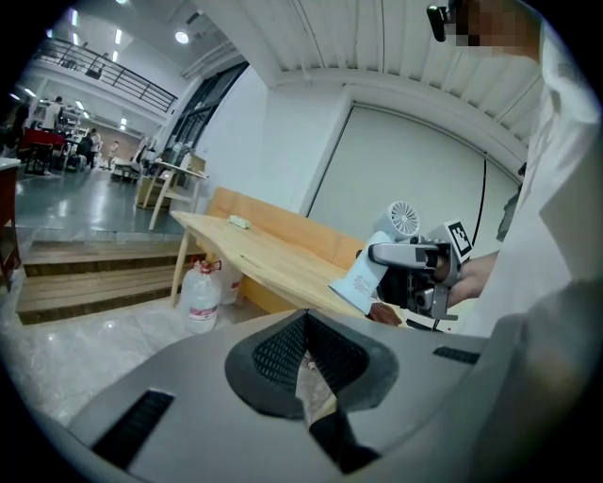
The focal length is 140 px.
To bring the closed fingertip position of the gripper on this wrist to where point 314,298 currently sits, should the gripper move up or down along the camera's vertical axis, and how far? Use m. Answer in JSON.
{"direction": "down", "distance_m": 0.153}

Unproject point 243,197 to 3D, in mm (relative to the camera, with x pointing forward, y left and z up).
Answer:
(1464, 662, 460)

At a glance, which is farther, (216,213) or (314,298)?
(216,213)

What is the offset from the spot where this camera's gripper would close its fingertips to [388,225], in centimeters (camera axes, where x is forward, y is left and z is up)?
(8.0, -11.6, 7.3)

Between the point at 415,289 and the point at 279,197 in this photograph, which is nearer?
the point at 415,289

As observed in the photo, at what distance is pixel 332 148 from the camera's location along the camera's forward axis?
1373 mm

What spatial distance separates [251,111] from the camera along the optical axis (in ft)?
5.244

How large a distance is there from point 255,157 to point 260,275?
5.189 ft

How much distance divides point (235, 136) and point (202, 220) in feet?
5.381

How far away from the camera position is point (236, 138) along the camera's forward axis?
1.653 m

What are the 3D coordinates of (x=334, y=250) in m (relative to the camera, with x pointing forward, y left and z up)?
(1.173, -0.252, -0.093)

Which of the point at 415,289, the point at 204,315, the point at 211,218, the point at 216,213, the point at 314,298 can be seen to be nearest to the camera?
the point at 415,289

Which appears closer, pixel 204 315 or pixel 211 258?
pixel 204 315

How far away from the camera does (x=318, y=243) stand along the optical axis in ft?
3.965

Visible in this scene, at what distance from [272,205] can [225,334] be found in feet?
4.495

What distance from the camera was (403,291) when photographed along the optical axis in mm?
197

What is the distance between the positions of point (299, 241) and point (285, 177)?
667mm

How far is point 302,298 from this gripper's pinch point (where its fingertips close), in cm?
39.6

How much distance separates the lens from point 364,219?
4.237 feet

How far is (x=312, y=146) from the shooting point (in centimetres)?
128.8

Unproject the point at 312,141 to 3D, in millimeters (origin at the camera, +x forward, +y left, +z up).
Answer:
(1290, -87, 1010)

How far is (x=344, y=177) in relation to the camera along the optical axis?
4.500 ft

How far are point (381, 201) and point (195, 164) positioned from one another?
2257mm

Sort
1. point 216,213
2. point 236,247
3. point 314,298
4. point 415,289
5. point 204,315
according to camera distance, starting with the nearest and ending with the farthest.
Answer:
point 415,289
point 314,298
point 236,247
point 204,315
point 216,213

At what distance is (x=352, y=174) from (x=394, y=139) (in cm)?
64.6

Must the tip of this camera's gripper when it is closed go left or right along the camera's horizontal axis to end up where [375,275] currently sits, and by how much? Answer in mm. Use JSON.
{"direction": "right", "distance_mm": 87}

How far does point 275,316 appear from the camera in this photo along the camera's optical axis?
0.303 feet
